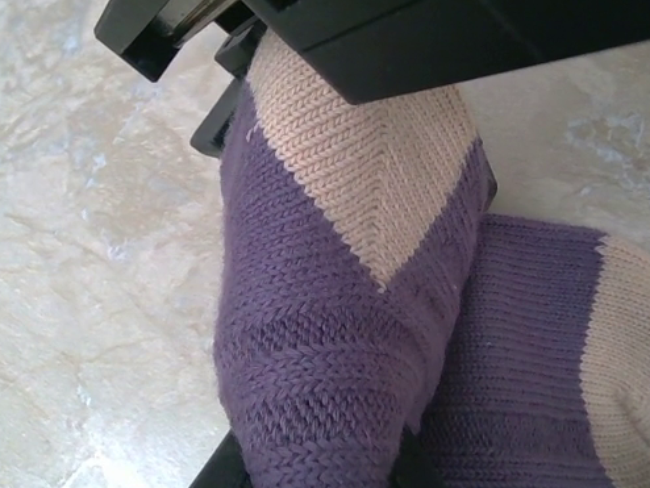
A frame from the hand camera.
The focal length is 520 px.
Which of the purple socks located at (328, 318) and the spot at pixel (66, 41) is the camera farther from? The spot at pixel (66, 41).
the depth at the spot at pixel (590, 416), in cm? 11.2 centimetres.
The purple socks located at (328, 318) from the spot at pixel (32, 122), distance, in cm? 17.9 centimetres.
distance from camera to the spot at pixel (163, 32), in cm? 8.3 centimetres.
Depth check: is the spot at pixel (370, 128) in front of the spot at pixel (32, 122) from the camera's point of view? Yes.
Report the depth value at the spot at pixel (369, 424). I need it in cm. 6.6 centimetres.
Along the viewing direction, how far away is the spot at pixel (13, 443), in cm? 14.8 centimetres.
